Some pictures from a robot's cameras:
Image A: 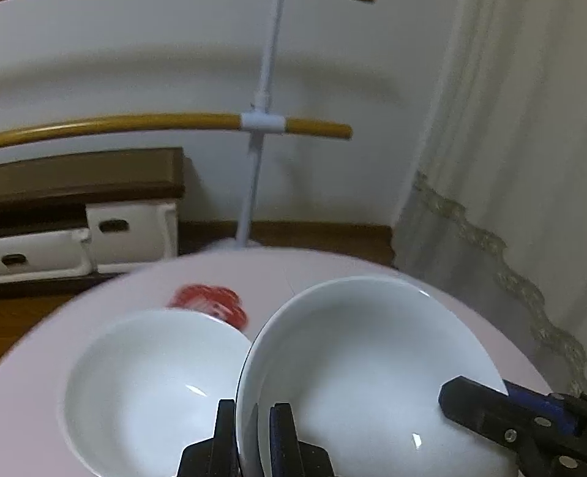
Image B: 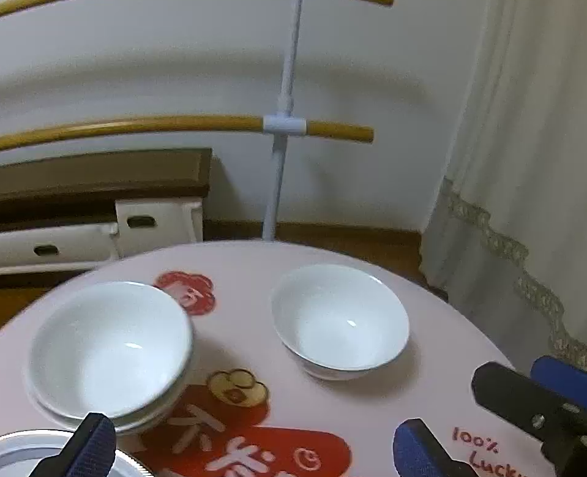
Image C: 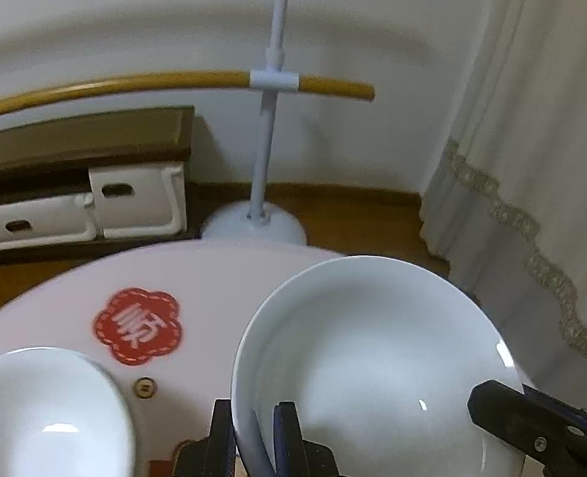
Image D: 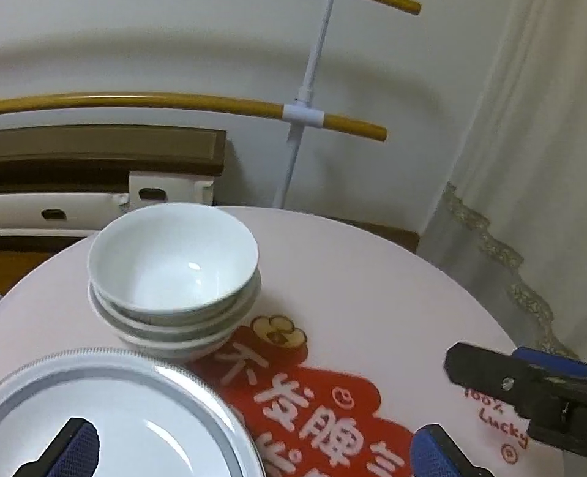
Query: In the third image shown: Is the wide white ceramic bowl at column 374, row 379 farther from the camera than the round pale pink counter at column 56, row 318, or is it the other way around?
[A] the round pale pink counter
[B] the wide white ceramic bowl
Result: A
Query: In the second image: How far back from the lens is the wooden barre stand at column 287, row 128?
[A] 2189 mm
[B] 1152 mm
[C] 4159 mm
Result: B
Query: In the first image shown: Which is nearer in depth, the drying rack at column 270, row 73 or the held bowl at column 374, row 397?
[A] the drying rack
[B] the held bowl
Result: B
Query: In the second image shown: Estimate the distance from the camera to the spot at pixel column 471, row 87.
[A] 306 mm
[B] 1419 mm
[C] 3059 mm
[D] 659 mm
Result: B
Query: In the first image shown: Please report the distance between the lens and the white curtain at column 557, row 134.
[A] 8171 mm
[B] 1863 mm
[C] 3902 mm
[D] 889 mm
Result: D
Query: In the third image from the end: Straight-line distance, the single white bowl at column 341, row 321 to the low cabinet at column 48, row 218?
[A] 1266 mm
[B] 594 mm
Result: A
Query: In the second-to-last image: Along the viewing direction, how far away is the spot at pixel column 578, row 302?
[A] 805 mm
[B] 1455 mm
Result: A
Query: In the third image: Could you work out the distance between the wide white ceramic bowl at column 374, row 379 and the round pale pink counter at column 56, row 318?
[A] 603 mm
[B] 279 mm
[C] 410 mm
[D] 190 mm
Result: B
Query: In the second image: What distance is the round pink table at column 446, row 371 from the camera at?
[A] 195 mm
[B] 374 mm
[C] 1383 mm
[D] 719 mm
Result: B
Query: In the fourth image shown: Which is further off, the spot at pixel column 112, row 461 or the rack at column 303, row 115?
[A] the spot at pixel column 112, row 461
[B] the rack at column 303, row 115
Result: B
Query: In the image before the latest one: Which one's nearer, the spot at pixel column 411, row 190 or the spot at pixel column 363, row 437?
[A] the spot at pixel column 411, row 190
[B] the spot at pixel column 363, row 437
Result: B
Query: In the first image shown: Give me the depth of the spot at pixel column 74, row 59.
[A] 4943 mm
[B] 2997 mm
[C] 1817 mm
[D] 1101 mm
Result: D
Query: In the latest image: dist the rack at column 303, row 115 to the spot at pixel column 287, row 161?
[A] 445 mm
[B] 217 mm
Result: B
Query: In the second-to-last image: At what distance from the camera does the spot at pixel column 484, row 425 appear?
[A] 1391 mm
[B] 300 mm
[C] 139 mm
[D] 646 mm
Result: C
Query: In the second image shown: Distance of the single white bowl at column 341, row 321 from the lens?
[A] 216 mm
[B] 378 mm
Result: B
